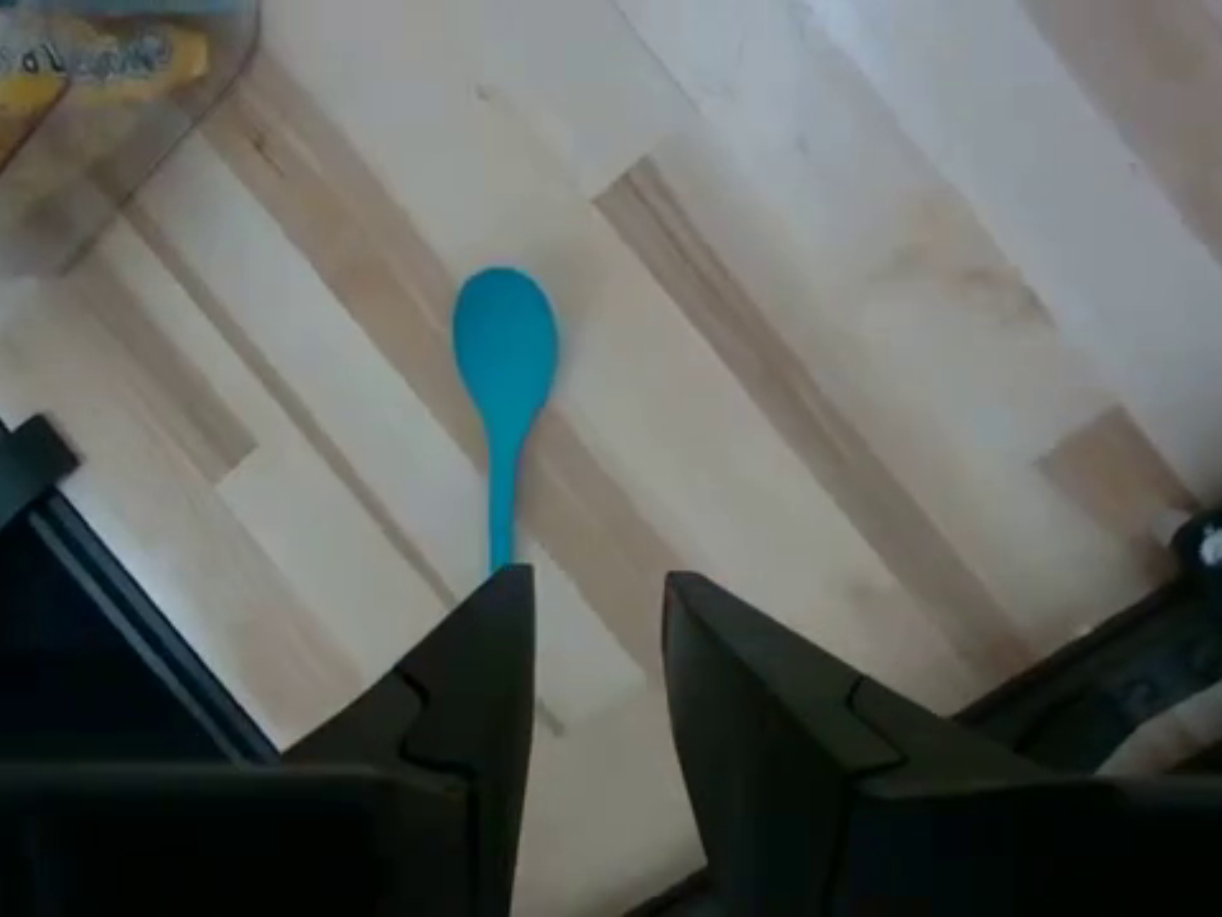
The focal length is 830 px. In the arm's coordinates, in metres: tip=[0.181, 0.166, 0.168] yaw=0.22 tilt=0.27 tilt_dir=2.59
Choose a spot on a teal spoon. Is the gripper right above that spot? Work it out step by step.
Teal spoon: pixel (502, 383)
Spot straight below the gripper: (661, 430)
Gap right in the image ≈ -0.053 m
Gap up in the image ≈ 0.016 m
Image right, in the arm's axes = (cos(yaw), sin(yaw)) = (cos(0.22), sin(0.22)) = (0.976, 0.218)
Image up, in the arm's axes = (-sin(yaw), cos(yaw)) = (-0.218, 0.976)
Move = gap right · image right + gap up · image up = -0.053 · (0.976, 0.218) + 0.016 · (-0.218, 0.976) = (-0.055, 0.004) m
Goal = tip + move = (0.181, 0.166) + (-0.055, 0.004) = (0.126, 0.170) m
Distance to move = √((-0.055)² + 0.004²) = 0.055 m
Lined up (within 0.02 m)? 0.055 ≥ 0.02, so no
